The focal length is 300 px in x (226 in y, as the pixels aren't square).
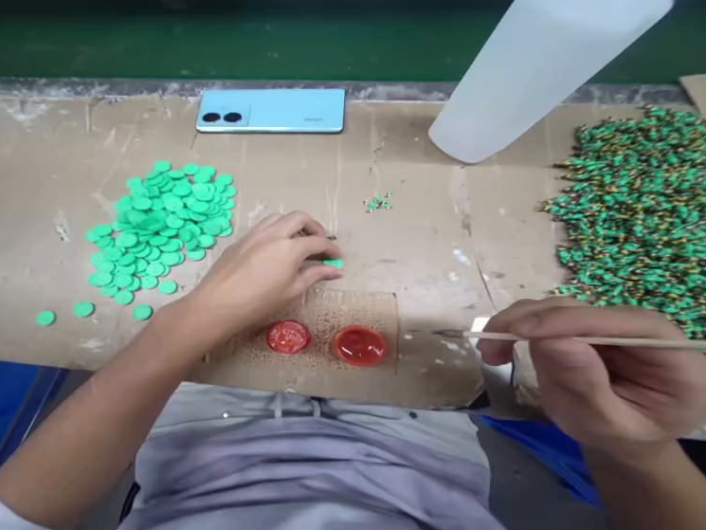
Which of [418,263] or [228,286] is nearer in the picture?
[228,286]

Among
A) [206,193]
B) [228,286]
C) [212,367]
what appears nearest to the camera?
[228,286]

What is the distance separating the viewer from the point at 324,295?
10.61 inches

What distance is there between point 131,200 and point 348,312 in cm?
25.5

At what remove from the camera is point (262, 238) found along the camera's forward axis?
206 millimetres

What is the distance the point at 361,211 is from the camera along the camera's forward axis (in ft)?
0.986

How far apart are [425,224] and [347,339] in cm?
16.1

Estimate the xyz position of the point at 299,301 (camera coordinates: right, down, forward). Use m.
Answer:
(-0.049, 0.043, 0.264)

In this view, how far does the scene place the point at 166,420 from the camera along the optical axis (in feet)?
1.084

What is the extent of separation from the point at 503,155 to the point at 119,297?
425 millimetres

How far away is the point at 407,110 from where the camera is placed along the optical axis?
0.343 meters

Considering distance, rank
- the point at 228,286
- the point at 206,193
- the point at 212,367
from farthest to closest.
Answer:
the point at 206,193
the point at 212,367
the point at 228,286

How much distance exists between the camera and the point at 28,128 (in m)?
0.268

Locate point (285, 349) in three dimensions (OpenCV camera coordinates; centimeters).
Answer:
(-5.1, 8.4, 22.0)

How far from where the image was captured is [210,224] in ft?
0.867

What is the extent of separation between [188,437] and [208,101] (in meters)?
0.505

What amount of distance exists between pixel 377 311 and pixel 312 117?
275 millimetres

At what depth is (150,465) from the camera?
301 millimetres

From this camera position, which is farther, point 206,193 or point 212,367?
point 206,193

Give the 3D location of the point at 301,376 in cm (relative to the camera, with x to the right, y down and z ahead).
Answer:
(-4.4, 12.4, 25.0)

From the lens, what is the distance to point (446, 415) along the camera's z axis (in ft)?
1.229

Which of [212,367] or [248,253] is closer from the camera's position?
[248,253]

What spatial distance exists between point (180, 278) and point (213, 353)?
0.097 metres
